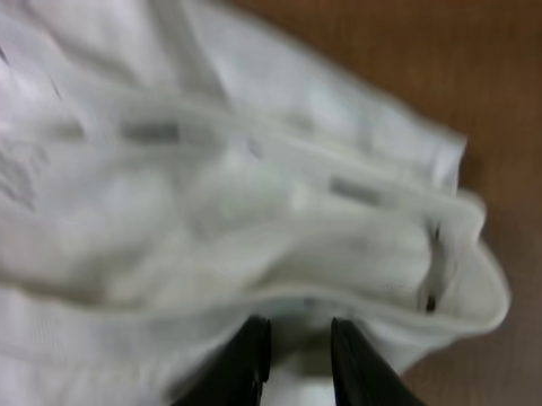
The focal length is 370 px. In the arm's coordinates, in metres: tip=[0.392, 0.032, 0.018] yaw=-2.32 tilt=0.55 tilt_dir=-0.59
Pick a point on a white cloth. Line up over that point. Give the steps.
White cloth: pixel (143, 224)
Going straight down, the gripper lands at: (303, 325)
Offset right in the image ≈ -0.052 m
Offset up in the image ≈ 0.029 m
Image right, in the arm's axes = (cos(yaw), sin(yaw)) = (cos(-2.32), sin(-2.32)) = (-0.681, -0.732)
Image up, in the arm's axes = (-sin(yaw), cos(yaw)) = (0.732, -0.681)
Move = offset right · image right + offset up · image up = -0.052 · (-0.681, -0.732) + 0.029 · (0.732, -0.681) = (0.057, 0.018) m
New position = tip + move = (0.392, 0.032) + (0.057, 0.018) = (0.449, 0.050) m
Distance to move = √(0.057² + 0.018²) = 0.060 m
Lined up before moving (within 0.02 m)? 0.060 ≥ 0.02, so no
